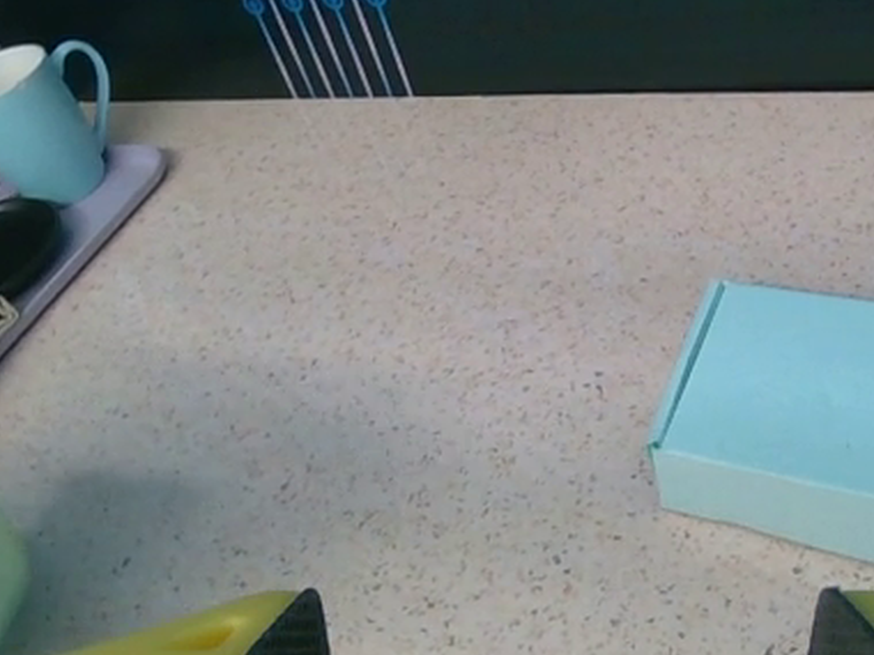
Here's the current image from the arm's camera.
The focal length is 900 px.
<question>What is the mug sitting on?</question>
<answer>A pale purple-grey tray</answer>
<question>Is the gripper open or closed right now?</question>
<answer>Open</answer>
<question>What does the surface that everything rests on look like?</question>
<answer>A pale, speckled stone-like tabletop</answer>
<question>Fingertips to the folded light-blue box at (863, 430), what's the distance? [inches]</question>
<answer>11.6</answer>
